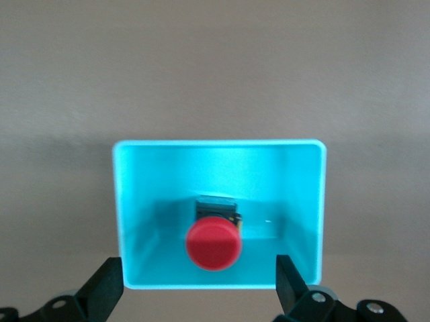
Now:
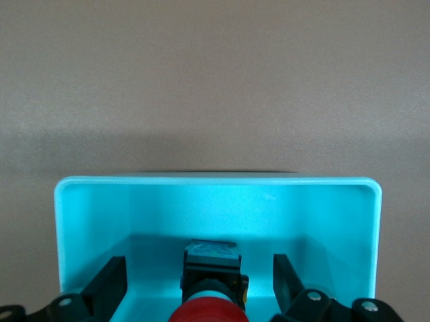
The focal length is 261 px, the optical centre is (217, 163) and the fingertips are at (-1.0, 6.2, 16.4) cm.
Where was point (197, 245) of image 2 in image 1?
[205, 198]
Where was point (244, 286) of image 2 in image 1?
[237, 220]
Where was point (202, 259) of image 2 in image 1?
[208, 205]
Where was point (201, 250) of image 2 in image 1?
[207, 200]
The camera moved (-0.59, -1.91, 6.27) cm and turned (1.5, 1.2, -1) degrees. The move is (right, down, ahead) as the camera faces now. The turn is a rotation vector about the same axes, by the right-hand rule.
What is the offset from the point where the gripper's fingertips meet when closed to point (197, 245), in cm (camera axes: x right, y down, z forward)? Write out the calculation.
Match in image 1: (205, 198)
Lens distortion: small
Corrected for the turn = (205, 198) rotated by (-1.5, -1.2, 1) degrees = (199, 205)
Parallax in y = 205 - 245 = -40 px
Pixels from centre = 205 - 163 = 42 px
Depth = (focal length * move down - pixels from centre * move ahead) / parallax = (261 * (-1.91) - 42 * 6.27) / (-40) = (-498.51 - 263.34) / (-40) = -761.85 / (-40) = 19.0 cm
Right of the camera = (x - centre x) * depth / focal length = (197 - 217) * 19.0 / 261 = -1.5 cm
Down from the camera = (y - centre y) * depth / focal length = (245 - 163) * 19.0 / 261 = 6.0 cm
Offset = (right, down, depth) - fingertips = (-1.5, 6.0, 19.0) - (-1.0, 6.2, 16.4) = (-0.5, -0.2, 2.6) cm
Is that point where the fingertips would close? no
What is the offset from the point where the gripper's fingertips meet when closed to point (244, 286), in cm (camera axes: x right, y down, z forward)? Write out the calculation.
Match in image 1: (237, 220)
Lens distortion: small
Corrected for the turn = (237, 220) rotated by (-1.5, -1.2, 1) degrees = (231, 227)
Parallax in y = 227 - 286 = -59 px
Pixels from centre = 227 - 163 = 64 px
Depth = (focal length * move down - pixels from centre * move ahead) / parallax = (261 * (-1.91) - 64 * 6.27) / (-59) = (-498.51 - 401.28) / (-59) = -899.79 / (-59) = 15.3 cm
Right of the camera = (x - centre x) * depth / focal length = (244 - 217) * 15.3 / 261 = 1.6 cm
Down from the camera = (y - centre y) * depth / focal length = (286 - 163) * 15.3 / 261 = 7.2 cm
Offset = (right, down, depth) - fingertips = (1.6, 7.2, 15.3) - (-1.0, 6.2, 16.4) = (2.6, 1.0, -1.1) cm
Is that point where the fingertips would close? maybe
